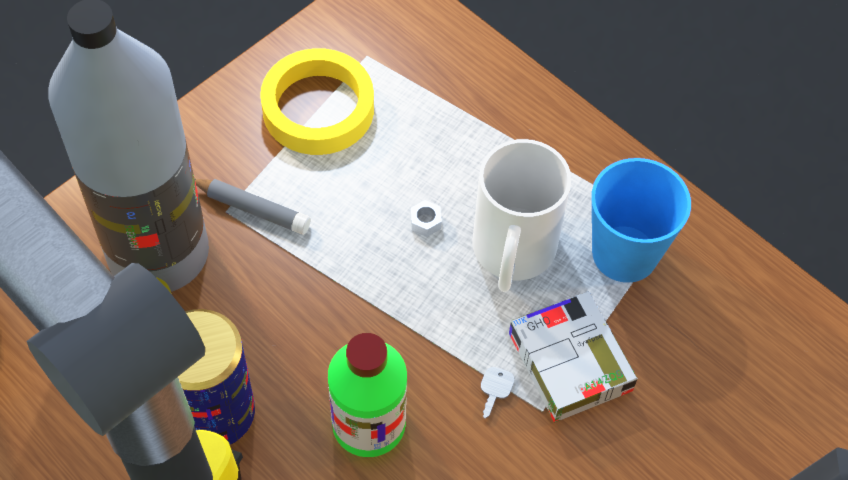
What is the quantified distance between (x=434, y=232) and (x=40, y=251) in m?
0.572

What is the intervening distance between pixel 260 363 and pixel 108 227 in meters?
0.168

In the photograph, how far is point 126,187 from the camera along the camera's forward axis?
3.320 feet

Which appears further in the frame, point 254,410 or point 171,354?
point 254,410

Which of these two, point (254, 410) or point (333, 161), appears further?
point (333, 161)

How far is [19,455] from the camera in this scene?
108.0 cm

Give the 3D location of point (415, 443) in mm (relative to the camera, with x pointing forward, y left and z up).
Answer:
(1093, 7, -163)

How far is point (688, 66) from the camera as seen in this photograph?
2223 mm

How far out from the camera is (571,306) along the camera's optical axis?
1.128m

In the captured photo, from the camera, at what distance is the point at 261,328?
3.747 feet

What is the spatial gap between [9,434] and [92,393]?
0.495 metres

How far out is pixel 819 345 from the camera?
114.6 cm

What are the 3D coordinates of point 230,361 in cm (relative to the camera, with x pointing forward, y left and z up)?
(99.2, 14.1, -8.8)

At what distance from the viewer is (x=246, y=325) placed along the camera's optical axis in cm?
114.3

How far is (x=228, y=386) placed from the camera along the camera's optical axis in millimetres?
1002

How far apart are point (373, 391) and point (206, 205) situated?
0.291 m

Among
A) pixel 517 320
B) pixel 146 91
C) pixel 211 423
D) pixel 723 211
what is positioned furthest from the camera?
pixel 723 211

